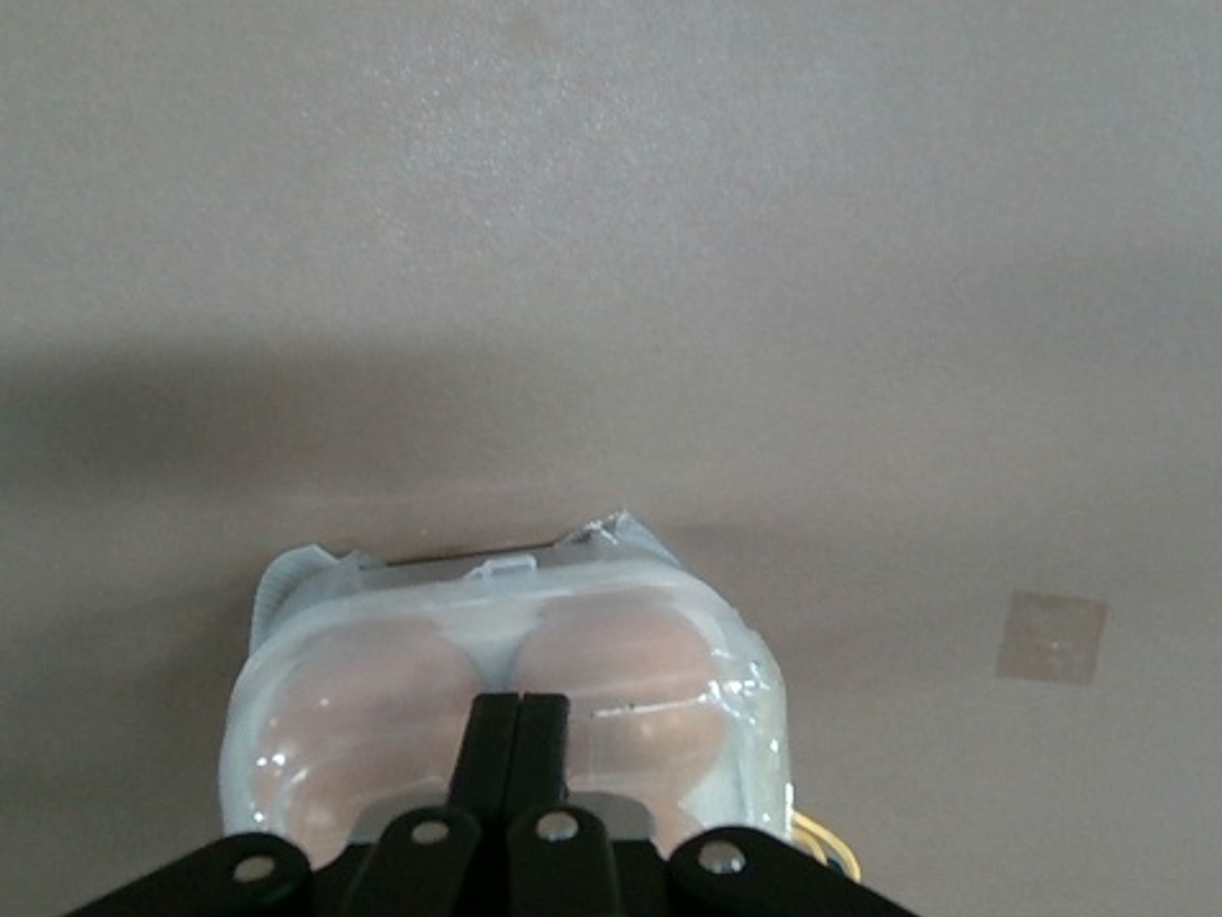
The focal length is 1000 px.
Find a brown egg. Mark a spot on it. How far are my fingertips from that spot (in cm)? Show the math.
Where the fingertips would meet: pixel (520, 752), depth ≈ 16.4 cm
Brown egg: pixel (635, 666), depth ≈ 17.8 cm
Forward = object depth - fingertip depth = 17.8 - 16.4 = 1.4 cm
Right of the fingertips ≈ 2.0 cm
Down from the fingertips ≈ -1.0 cm
Total distance = √(forward² + right² + down²) = √(1.4² + 2.0² + (-1.0)²) = 2.6 cm
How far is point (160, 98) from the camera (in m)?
0.200
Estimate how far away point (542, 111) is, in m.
0.217
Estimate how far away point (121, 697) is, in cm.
21.2
